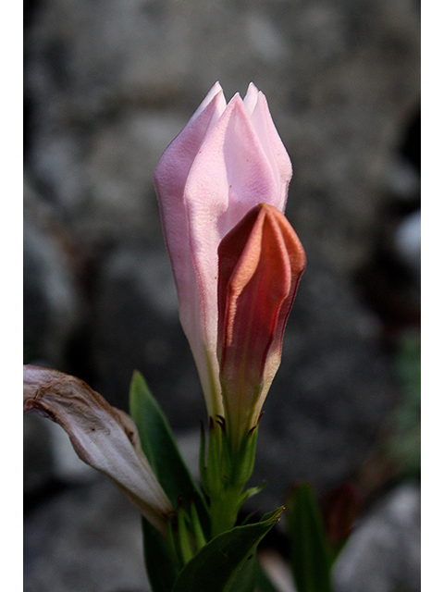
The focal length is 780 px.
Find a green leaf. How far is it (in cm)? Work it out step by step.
Location: (166, 477)
Edges: (137, 372), (170, 590)
Span in the image = sqrt((170 - 137)^2 + (590 - 372)^2) = 220 px
True span: about 3.3 cm
Distance from the camera = focal length * true span / span in the image = 780 * 3.3 / 220 = 11.7 cm
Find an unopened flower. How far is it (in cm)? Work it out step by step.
Location: (215, 205)
Edges: (210, 413), (252, 83)
Span in the image = sqrt((252 - 210)^2 + (413 - 83)^2) = 333 px
True span: about 4.1 cm
Distance from the camera = focal length * true span / span in the image = 780 * 4.1 / 333 = 9.6 cm
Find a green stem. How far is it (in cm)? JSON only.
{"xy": [225, 511], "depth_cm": 10.4}
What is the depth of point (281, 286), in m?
0.092
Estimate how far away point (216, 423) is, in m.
0.103
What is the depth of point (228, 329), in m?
0.095
